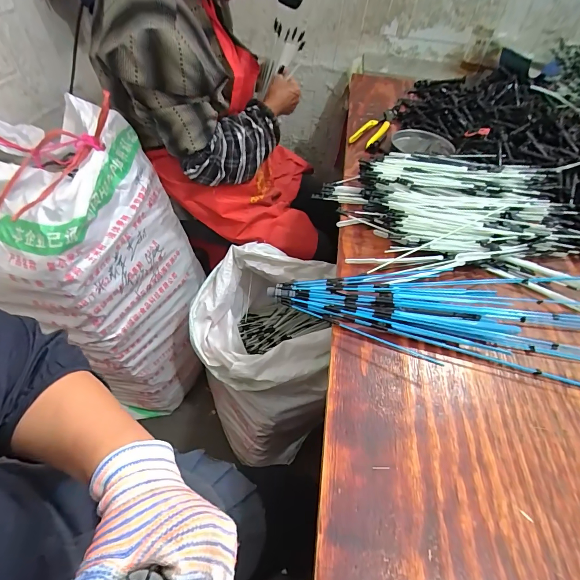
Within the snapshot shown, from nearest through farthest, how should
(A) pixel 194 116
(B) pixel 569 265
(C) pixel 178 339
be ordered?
(B) pixel 569 265 → (A) pixel 194 116 → (C) pixel 178 339

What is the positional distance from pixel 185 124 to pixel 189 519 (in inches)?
25.84

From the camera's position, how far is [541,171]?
60.2 centimetres

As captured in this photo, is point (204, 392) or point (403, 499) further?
point (204, 392)

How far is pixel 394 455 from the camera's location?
33.7 cm

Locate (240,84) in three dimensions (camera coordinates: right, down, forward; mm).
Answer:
(-101, -417, 691)

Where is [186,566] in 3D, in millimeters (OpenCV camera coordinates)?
(-51, 138, 169)

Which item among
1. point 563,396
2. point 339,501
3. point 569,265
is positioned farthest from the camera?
point 569,265

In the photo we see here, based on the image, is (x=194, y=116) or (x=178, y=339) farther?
(x=178, y=339)

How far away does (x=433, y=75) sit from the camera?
45.12 inches

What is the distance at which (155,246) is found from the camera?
0.747 meters

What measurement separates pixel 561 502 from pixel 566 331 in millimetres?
223

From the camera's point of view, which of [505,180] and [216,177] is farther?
[216,177]

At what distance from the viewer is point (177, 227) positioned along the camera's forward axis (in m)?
0.820

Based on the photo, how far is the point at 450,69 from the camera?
3.801ft

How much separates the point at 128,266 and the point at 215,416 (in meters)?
0.576

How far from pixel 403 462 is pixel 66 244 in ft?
1.815

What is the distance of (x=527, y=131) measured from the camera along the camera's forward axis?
0.690 metres

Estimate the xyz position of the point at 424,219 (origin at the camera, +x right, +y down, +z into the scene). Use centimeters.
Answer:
(19.4, -10.3, 49.3)

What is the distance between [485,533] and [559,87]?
3.943ft

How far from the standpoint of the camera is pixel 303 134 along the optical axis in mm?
1405

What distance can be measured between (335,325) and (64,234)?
0.434 meters

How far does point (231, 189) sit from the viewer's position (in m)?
0.809
